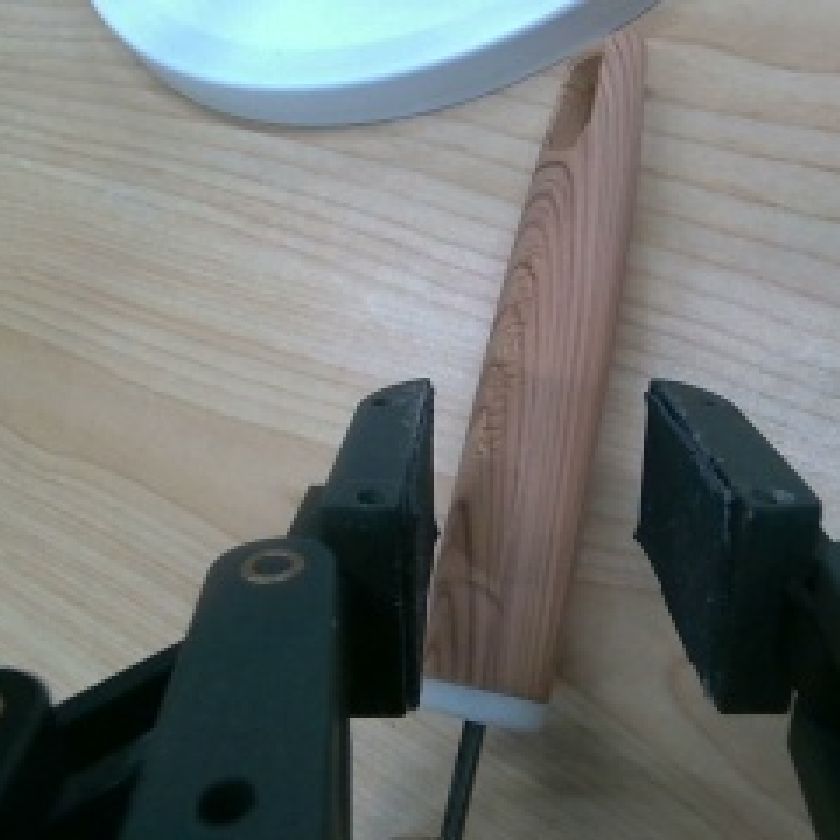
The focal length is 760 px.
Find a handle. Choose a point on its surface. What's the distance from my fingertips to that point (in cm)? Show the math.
Where the fingertips would meet: pixel (555, 463), depth ≈ 11.2 cm
Handle: pixel (544, 421), depth ≈ 12.0 cm
Forward = object depth − fingertip depth = 12.0 − 11.2 = 0.8 cm
Right of the fingertips ≈ -0.1 cm
Down from the fingertips ≈ -0.6 cm
Total distance = √(forward² + right² + down²) = √(0.8² + (-0.1)² + (-0.6)²) = 1.0 cm
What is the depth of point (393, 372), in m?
0.151
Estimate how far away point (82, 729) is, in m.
0.062
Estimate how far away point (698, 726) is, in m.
0.117
